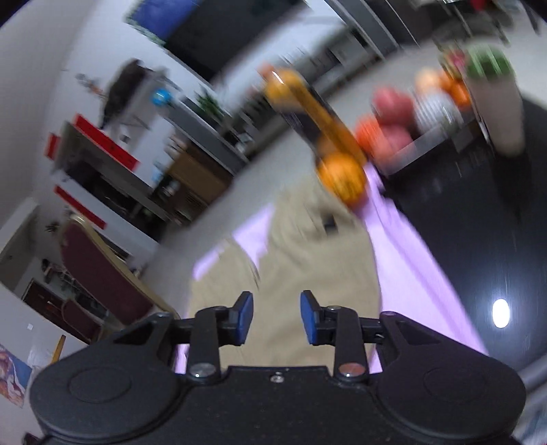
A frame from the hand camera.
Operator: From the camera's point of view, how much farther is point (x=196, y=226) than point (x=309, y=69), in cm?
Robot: About 65 centimeters
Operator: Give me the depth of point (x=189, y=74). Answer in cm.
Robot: About 205 centimeters
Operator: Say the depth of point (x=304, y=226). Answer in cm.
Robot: About 50 centimeters
